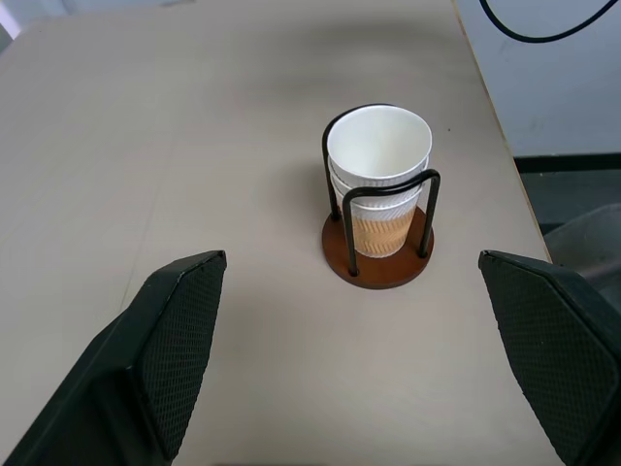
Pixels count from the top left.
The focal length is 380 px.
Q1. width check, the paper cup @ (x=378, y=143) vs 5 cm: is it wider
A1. Yes

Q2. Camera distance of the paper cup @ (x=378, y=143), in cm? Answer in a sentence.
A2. It's roughly 29.5 cm from the lens.

